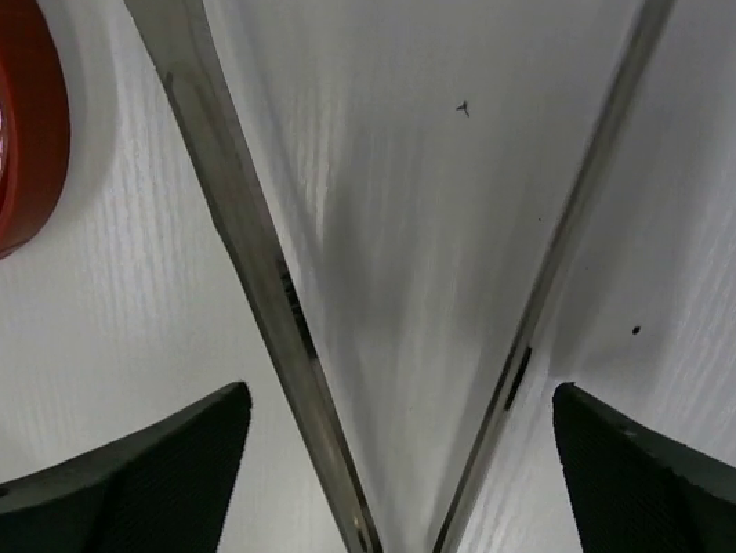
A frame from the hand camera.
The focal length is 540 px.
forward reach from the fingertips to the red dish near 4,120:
4.1 centimetres
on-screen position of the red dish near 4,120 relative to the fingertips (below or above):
above
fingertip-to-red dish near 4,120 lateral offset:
left 9.5 centimetres
